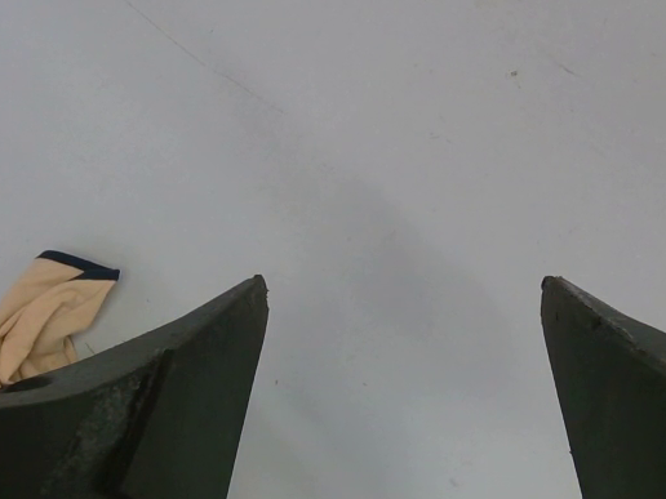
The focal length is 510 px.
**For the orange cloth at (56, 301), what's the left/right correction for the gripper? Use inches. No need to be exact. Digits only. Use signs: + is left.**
+8

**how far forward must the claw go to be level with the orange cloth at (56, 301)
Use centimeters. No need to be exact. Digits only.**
8

